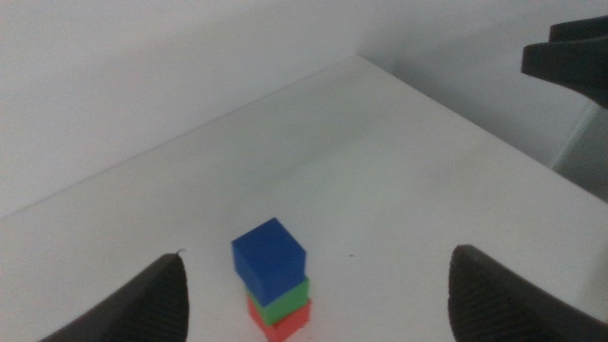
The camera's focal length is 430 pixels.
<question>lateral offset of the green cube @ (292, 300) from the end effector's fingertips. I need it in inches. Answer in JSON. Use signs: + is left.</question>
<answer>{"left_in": 0.6}</answer>
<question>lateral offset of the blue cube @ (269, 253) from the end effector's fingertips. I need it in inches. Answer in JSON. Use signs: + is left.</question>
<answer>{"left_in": 1.4}</answer>
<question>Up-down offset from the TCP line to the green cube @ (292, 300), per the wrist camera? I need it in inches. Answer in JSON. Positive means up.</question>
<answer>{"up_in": -8.4}</answer>
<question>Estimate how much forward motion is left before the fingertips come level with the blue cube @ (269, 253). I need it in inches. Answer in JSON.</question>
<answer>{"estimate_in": 9.6}</answer>
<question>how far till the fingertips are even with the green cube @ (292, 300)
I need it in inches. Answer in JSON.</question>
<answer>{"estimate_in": 10.7}</answer>
